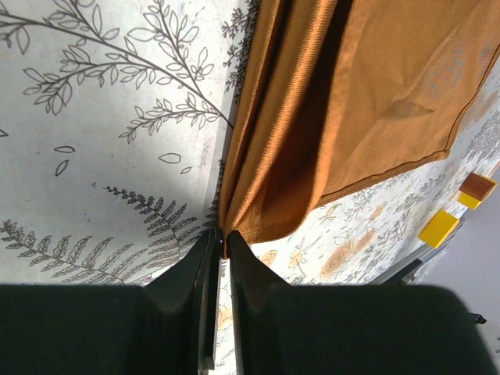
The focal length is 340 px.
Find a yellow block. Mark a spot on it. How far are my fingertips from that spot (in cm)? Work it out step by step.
Where the fingertips would meet: at (220, 233), depth ≈ 14.9 cm
Yellow block: at (441, 226), depth ≈ 46.2 cm
Ahead = object depth - fingertip depth = 46.2 - 14.9 = 31.3 cm
Right of the fingertips ≈ 30.2 cm
Down from the fingertips ≈ 3.0 cm
Total distance = √(ahead² + right² + down²) = √(31.3² + 30.2² + 3.0²) = 43.6 cm
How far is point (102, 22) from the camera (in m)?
0.076
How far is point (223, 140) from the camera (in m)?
0.122
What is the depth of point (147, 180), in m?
0.110
